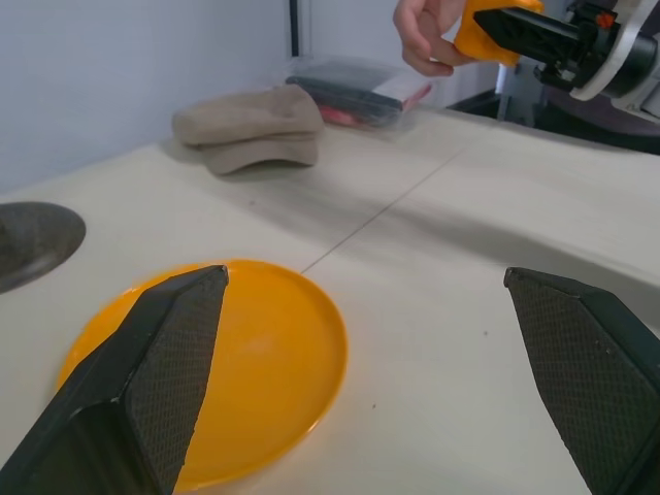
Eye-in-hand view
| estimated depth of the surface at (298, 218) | 17.7 inches |
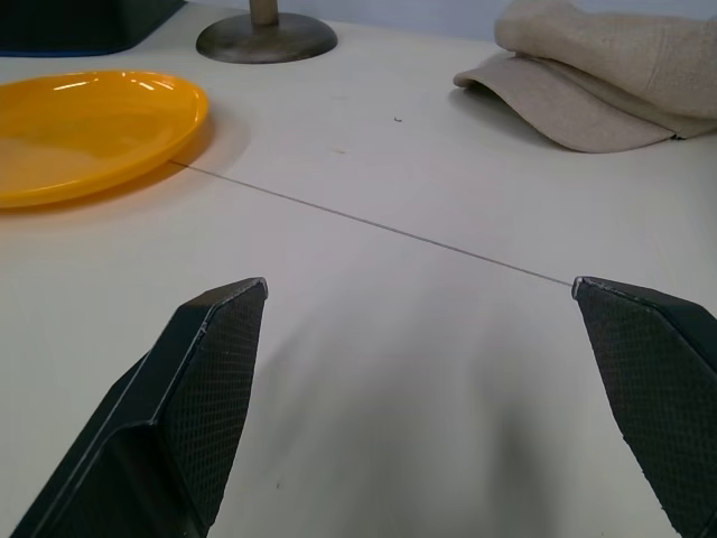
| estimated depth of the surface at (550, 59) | 13.4 inches |
